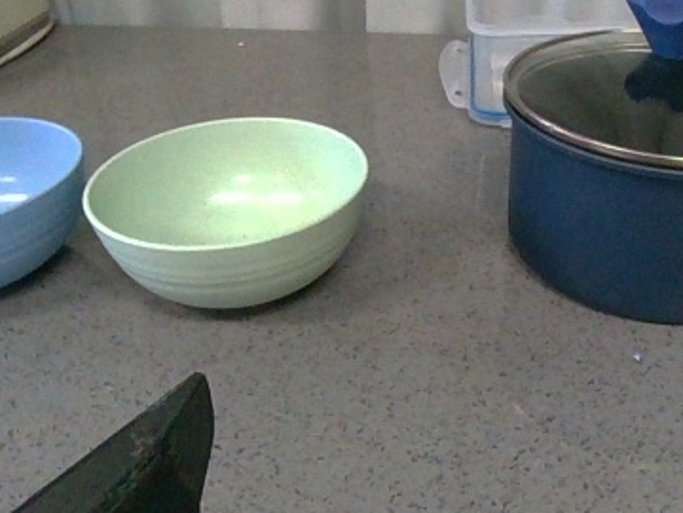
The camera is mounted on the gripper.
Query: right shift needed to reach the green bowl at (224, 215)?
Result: No.
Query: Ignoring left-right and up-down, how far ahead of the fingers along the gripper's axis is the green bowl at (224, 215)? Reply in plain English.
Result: The axial distance from the jaws to the green bowl at (224, 215) is 28.8 centimetres.
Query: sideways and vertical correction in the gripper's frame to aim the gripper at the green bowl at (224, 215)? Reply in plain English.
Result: Aligning the claw with the green bowl at (224, 215) in the end effector's frame takes 13.1 centimetres to the left and 13.4 centimetres down.
